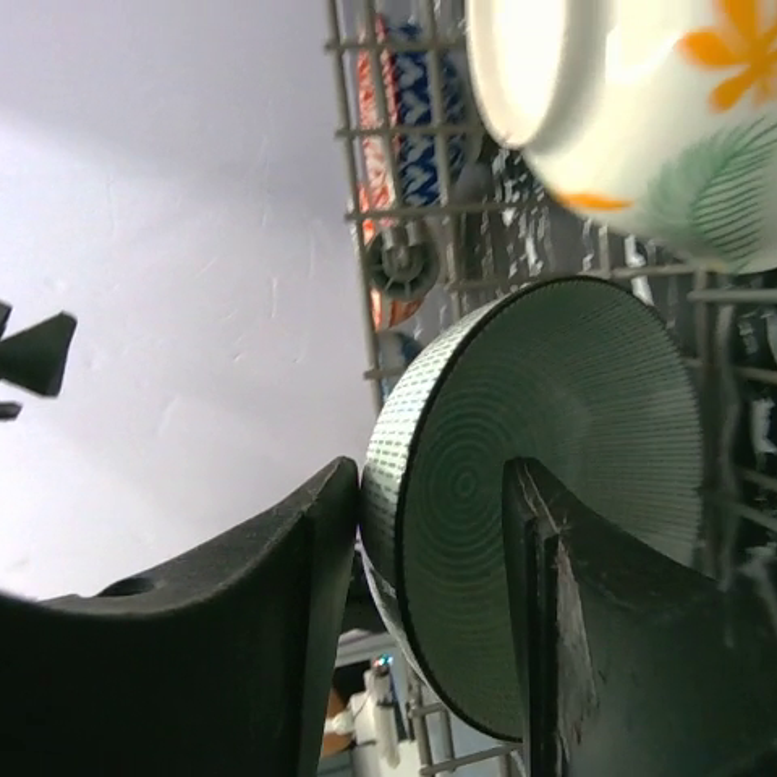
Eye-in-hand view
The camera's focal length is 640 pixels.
the orange flower at (748, 44) L-R distance from jaws: 5 cm right
the blue patterned bowl at (403, 68) L/R: left
fingertip plane to the blue patterned bowl at (403, 68): 24 cm
